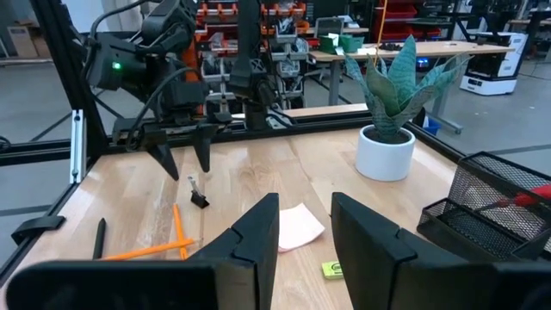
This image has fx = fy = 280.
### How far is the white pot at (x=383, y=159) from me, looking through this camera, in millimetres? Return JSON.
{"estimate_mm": 480}

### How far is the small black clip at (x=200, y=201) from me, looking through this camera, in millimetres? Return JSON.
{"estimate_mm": 448}

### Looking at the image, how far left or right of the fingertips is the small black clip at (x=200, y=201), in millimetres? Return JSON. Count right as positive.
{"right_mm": -135}

